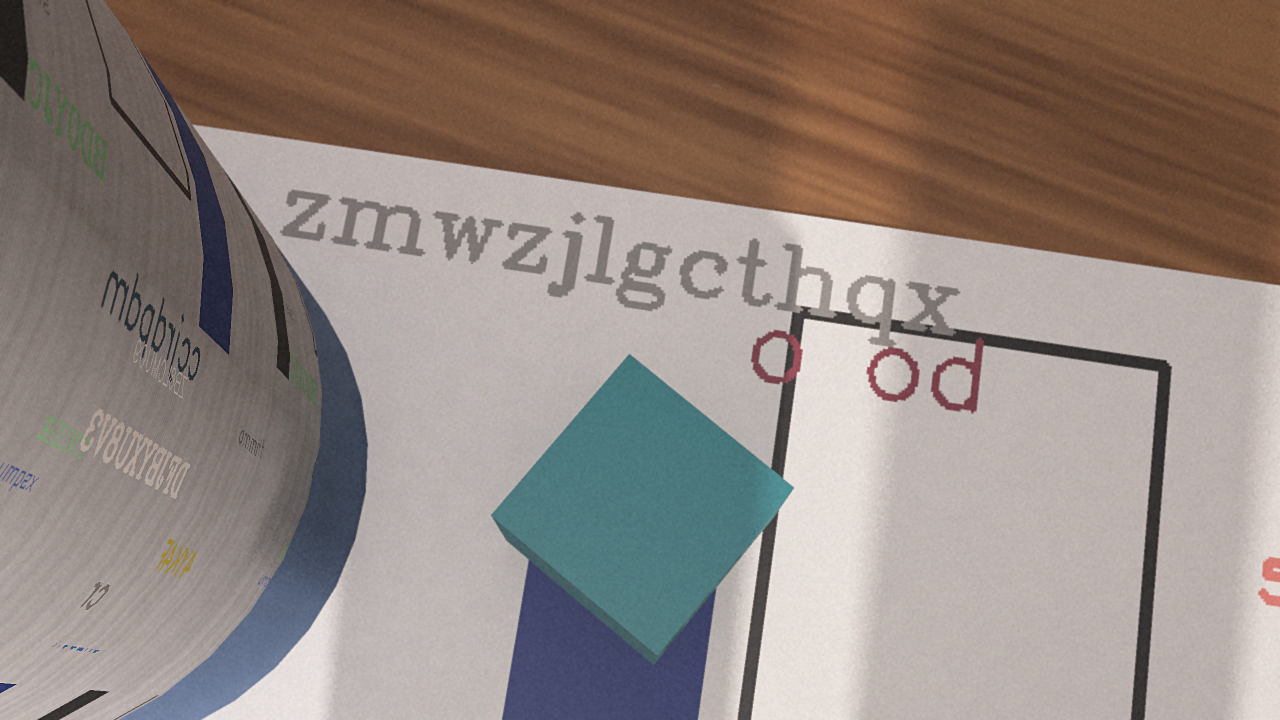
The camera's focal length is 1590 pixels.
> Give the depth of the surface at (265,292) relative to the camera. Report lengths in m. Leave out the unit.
0.183
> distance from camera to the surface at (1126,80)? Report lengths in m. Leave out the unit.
0.268
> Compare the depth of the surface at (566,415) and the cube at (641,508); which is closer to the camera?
cube at (641,508)
